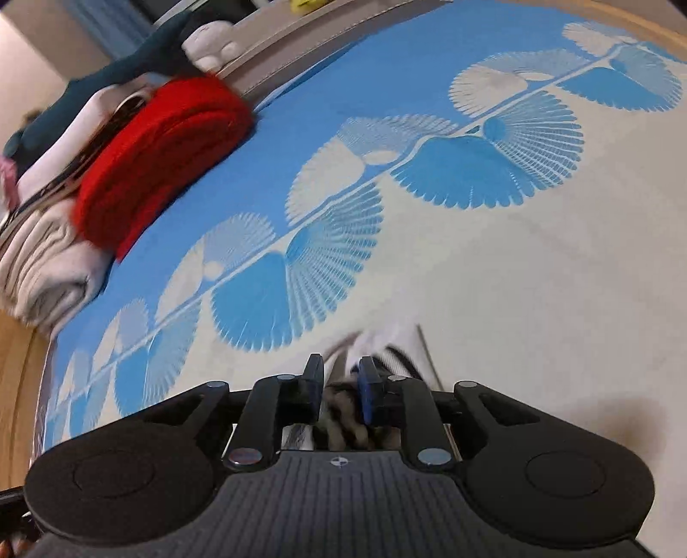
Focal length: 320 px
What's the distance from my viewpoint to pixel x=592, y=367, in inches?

6.7 inches

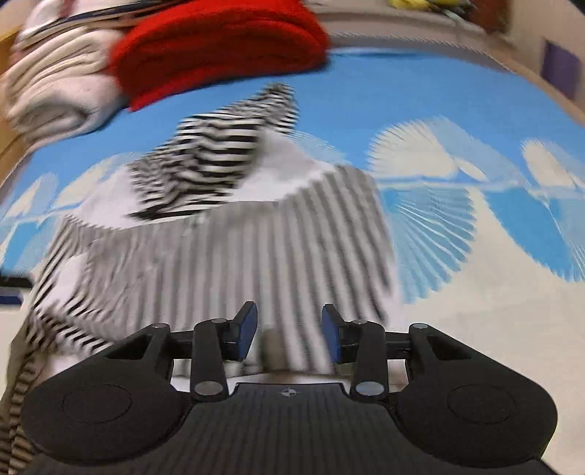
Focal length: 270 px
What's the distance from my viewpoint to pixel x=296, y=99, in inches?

19.2 inches

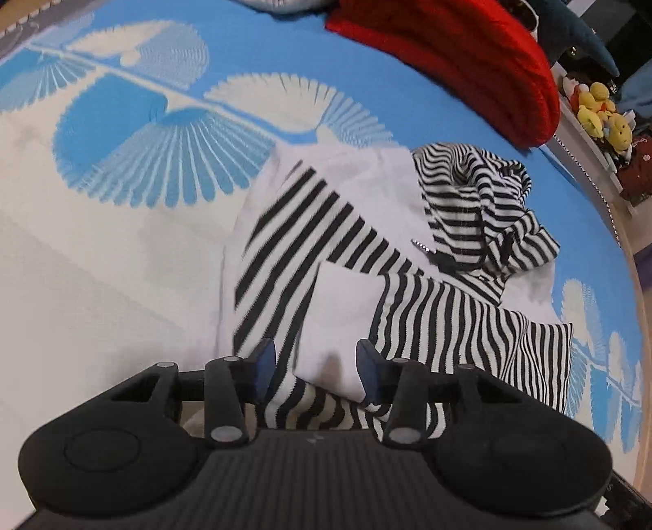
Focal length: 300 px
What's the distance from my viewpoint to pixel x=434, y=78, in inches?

21.0 inches

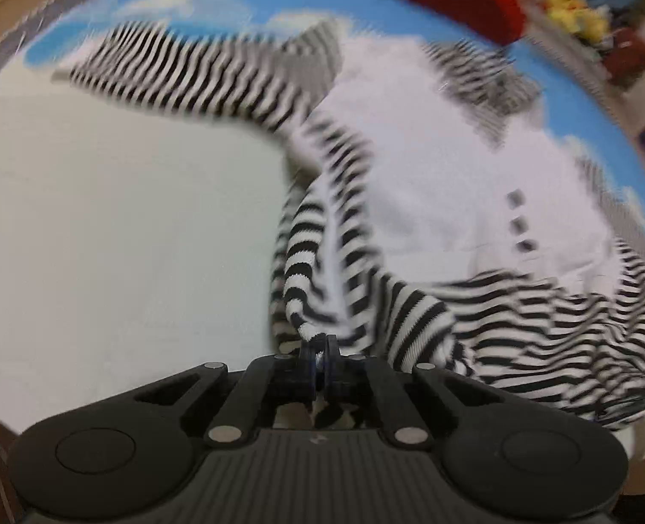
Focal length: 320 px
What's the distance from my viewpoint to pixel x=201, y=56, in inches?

11.5 inches

